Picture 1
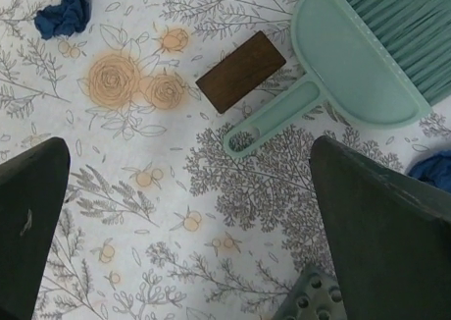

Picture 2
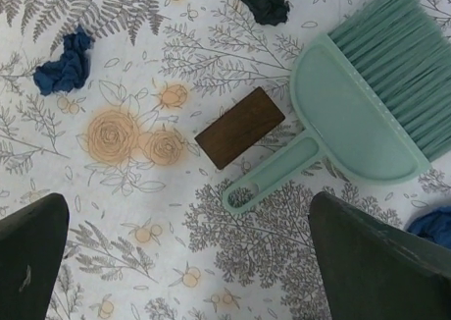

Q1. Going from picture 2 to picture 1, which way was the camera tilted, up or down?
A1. down

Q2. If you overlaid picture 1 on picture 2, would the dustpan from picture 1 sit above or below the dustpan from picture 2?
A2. above

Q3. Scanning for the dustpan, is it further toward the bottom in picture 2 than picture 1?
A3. yes

